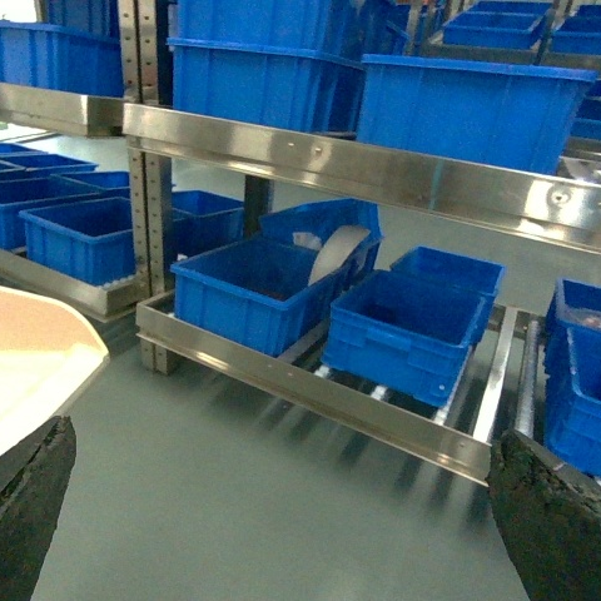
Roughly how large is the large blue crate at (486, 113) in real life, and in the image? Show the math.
Actual span ≈ 33.6 cm
Endpoints: (363, 101), (572, 122)
Apparent span = √((572 - 363)² + (122 - 101)²) = 210 px
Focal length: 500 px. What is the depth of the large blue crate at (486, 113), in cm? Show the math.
Distance from the camera = focal length × actual span / apparent span = 500 × 33.6 / 210 = 80.0 cm
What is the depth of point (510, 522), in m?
0.11
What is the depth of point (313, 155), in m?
0.98
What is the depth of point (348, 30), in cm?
105.3
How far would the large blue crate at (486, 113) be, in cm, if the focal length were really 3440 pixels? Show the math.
Distance from the camera = focal length × actual span / apparent span = 3440 × 33.6 / 210 = 550.4 cm
